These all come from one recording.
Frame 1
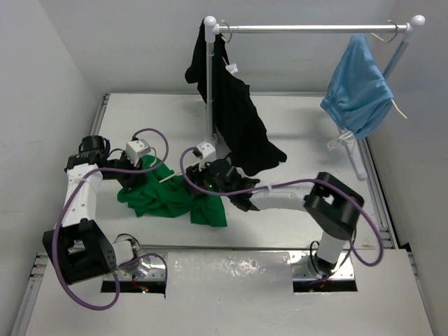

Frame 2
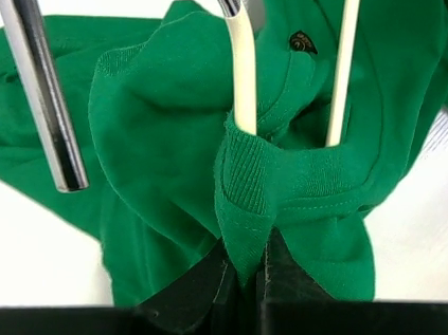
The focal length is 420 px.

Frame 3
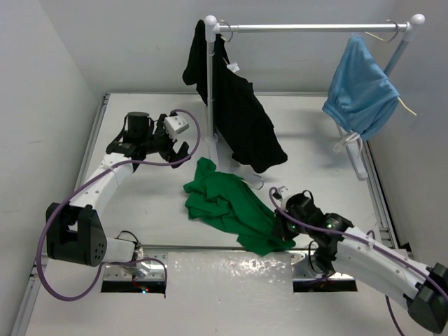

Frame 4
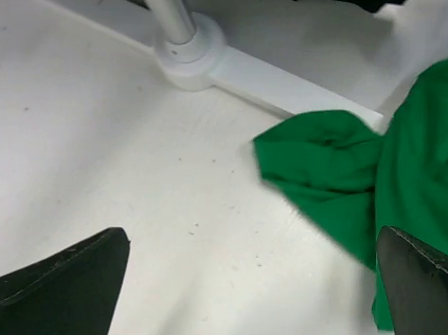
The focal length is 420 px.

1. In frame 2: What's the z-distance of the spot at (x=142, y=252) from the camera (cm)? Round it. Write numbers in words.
twenty-five centimetres
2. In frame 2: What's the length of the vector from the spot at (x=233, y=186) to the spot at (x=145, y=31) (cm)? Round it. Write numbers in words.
nineteen centimetres
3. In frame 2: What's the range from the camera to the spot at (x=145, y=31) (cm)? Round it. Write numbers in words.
twenty-seven centimetres
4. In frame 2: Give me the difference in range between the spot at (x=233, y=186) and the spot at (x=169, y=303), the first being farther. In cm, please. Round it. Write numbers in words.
three centimetres
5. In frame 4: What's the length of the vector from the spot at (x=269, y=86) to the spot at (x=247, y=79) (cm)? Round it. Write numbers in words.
two centimetres
